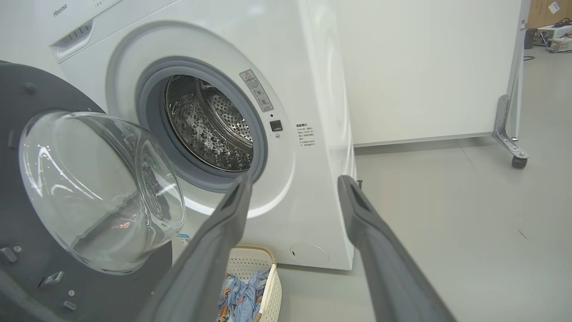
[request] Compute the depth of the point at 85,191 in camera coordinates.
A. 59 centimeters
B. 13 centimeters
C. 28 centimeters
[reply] C
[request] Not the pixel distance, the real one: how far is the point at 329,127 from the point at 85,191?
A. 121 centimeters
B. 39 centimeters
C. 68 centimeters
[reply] B
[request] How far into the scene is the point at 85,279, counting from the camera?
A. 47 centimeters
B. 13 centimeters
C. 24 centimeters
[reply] C
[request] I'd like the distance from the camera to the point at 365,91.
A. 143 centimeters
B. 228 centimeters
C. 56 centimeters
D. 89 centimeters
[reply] D
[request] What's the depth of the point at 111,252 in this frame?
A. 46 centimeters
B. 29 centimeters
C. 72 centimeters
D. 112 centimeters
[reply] B
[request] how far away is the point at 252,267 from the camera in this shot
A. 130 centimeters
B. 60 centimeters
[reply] B
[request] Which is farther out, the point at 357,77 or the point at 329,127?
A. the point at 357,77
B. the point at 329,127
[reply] A
